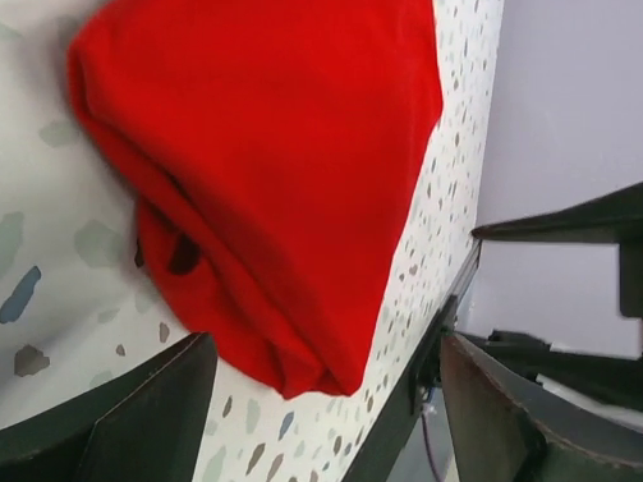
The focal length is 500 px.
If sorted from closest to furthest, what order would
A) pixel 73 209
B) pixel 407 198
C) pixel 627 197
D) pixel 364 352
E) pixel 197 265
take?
pixel 73 209 → pixel 197 265 → pixel 627 197 → pixel 364 352 → pixel 407 198

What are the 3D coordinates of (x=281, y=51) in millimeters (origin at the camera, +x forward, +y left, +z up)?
(188, 14, 70)

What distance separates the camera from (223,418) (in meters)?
0.235

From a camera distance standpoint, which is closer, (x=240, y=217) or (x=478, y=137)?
(x=240, y=217)

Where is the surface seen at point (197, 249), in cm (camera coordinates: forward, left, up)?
(16.9, 4.1, -0.3)

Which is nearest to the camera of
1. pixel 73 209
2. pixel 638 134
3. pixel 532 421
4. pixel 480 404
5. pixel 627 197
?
pixel 532 421

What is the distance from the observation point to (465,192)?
685 mm

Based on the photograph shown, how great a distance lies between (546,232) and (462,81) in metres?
0.376

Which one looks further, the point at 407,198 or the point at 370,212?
the point at 407,198

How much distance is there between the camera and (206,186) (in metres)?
0.151

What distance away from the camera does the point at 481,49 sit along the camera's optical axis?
60.2 cm

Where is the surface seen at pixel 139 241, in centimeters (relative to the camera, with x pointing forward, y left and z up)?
(16.9, 6.0, 0.0)

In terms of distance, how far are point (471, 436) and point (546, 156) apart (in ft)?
2.472

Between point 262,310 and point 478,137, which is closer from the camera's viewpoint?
point 262,310

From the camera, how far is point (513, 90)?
0.749m

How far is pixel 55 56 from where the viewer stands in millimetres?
132

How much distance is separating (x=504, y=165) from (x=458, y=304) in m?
0.240

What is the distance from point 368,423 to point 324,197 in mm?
311

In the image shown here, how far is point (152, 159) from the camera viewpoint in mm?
142

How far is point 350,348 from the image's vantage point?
0.237 m

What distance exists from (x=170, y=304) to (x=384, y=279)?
5.20 inches

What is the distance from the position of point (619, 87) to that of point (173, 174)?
0.740 meters

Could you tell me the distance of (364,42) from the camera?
246 millimetres
